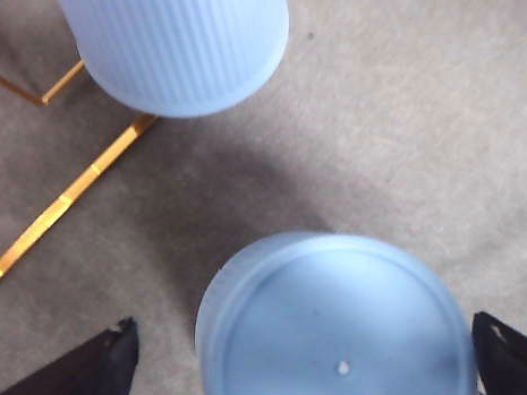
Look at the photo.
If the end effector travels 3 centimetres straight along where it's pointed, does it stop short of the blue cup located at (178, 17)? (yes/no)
yes

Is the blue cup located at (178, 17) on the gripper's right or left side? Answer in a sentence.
To bring the tool in line with the blue cup located at (178, 17), nudge it left.

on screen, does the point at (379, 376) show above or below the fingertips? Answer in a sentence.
The point at (379, 376) appears below the fingertips in the image.

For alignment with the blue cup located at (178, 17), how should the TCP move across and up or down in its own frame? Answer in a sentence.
To center the blue cup located at (178, 17) on the tool axis, the gripper moves 3.8 centimetres to the left and 7.0 centimetres up.

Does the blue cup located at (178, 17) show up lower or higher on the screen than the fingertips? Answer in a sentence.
In the picture, the blue cup located at (178, 17) appears higher than the fingertips.

